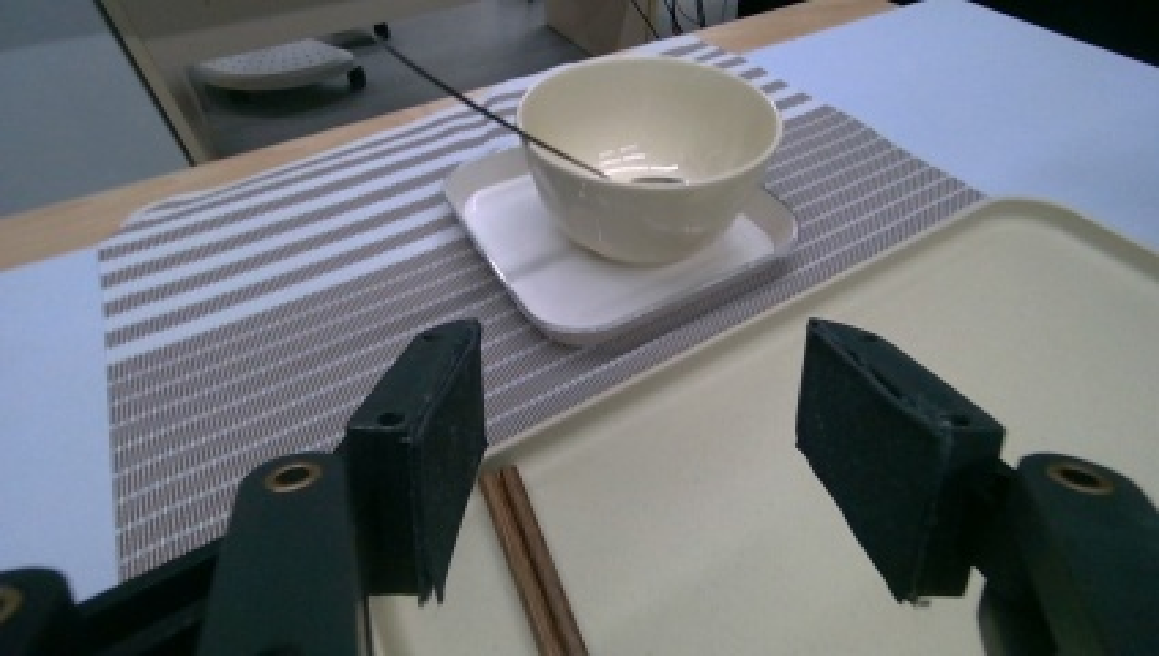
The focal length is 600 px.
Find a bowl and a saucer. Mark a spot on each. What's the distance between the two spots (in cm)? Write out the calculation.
Bowl: at (654, 116), depth ≈ 31.9 cm
Saucer: at (586, 296), depth ≈ 28.4 cm
Offset across the image ≈ 10.6 cm
Depth offset = 31.9 - 28.4 = 3.5 cm
Distance = √(offset across the image² + depth offset²) = √(10.6² + 3.5²) = 11.2 cm
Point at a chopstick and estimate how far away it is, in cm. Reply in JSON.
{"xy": [501, 485], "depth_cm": 21.3}
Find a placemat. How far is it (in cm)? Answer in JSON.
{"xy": [280, 277], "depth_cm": 29.9}
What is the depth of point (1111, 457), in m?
0.223
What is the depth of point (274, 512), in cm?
6.1
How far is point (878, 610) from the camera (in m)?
0.187
